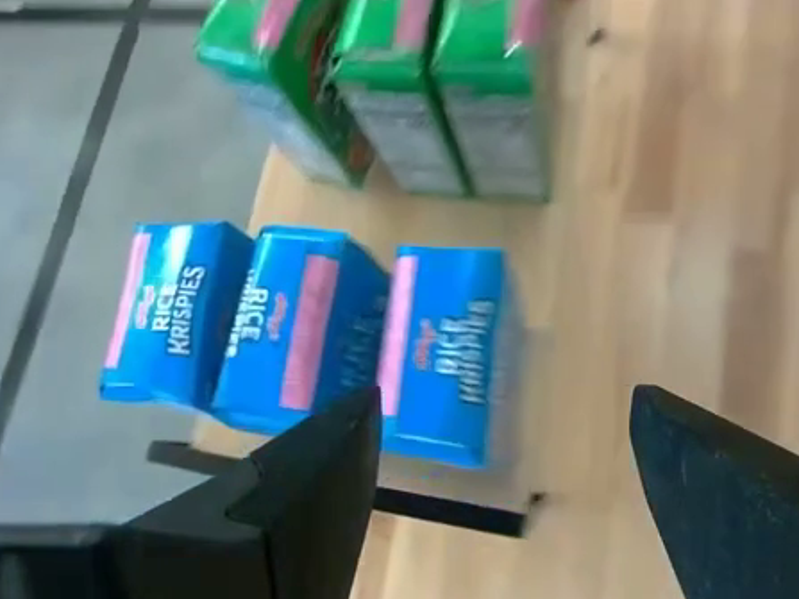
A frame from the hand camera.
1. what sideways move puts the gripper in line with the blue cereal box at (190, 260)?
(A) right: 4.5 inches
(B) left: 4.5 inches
B
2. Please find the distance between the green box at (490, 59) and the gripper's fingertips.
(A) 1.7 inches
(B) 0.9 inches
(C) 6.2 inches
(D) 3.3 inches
C
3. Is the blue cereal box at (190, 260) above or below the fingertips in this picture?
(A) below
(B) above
B
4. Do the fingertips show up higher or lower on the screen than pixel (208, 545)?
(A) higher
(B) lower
A
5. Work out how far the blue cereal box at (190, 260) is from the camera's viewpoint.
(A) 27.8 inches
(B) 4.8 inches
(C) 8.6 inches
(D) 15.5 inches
C
